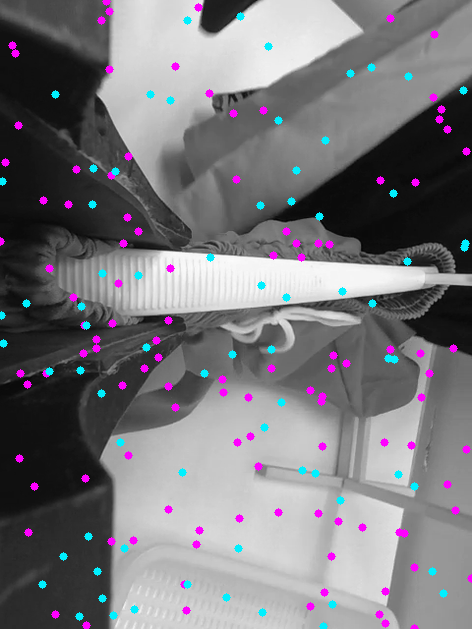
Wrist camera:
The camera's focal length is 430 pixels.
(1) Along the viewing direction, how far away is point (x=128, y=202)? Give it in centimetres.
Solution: Maybe 8.1 cm.
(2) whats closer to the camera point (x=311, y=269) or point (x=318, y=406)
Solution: I'd say point (x=311, y=269).
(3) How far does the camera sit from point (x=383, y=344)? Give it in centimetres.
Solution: Estimated at 56.9 cm.
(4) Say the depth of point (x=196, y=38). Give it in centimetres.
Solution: Point (x=196, y=38) sits about 57.4 cm away.
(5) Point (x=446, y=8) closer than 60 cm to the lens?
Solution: Yes
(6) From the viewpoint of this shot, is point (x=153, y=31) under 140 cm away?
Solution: Yes
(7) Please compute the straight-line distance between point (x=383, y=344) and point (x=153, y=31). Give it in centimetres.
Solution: About 52.0 cm apart.
